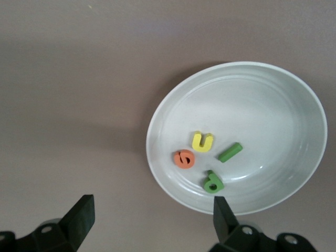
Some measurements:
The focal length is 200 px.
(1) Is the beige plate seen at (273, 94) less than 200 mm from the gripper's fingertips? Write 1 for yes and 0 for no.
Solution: 1
